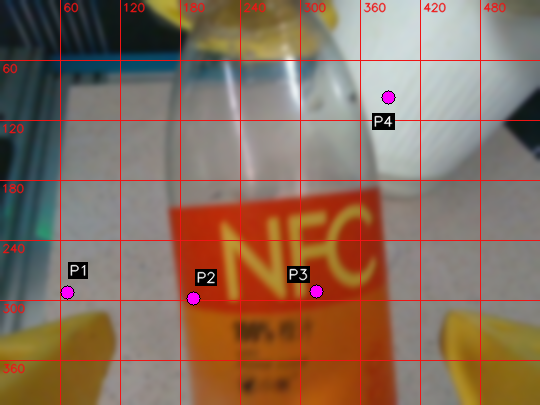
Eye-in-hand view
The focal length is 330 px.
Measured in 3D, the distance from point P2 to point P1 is 12 inches.
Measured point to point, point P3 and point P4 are 12 inches apart.
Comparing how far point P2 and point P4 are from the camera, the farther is point P4.
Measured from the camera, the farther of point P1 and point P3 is point P1.
